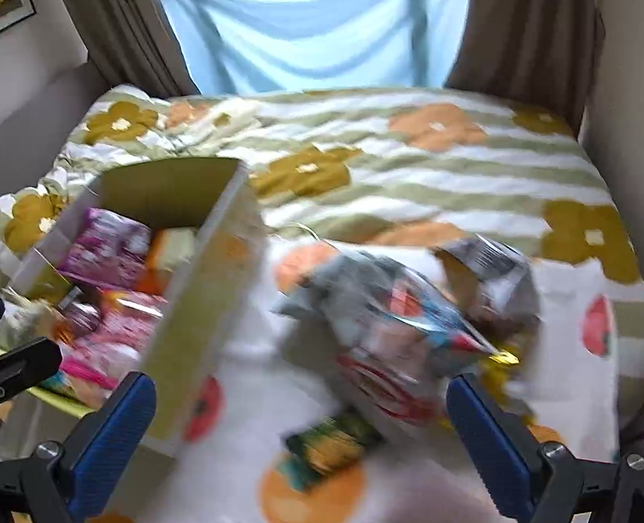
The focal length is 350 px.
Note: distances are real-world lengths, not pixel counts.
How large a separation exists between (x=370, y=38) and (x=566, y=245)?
107.5 cm

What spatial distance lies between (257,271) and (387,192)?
42.5 cm

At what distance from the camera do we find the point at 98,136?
0.98m

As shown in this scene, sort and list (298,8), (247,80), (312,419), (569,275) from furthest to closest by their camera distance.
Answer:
(247,80)
(298,8)
(569,275)
(312,419)

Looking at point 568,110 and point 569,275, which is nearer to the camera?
point 569,275

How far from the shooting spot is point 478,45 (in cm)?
89.9

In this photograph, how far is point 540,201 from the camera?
2.098ft

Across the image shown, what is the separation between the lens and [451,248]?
0.29m

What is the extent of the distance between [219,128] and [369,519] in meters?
1.09

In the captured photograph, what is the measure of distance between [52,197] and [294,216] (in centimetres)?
81.0

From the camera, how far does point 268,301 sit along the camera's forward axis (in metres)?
0.36

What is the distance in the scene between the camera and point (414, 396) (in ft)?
0.76

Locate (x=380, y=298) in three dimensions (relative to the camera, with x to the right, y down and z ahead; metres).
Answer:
(0.048, 0.030, 0.279)

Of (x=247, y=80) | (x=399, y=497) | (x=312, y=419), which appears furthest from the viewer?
(x=247, y=80)

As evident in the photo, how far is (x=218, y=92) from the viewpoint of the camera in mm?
1440

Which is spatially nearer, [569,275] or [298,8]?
[569,275]

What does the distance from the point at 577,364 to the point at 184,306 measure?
370 mm

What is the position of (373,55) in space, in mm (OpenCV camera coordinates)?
(222, -836, 1200)

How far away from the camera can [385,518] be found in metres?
0.21

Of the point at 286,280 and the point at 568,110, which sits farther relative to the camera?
the point at 568,110

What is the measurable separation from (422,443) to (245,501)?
154 millimetres

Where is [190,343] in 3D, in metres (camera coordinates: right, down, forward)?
(-0.111, 0.070, 0.272)

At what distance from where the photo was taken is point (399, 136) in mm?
863
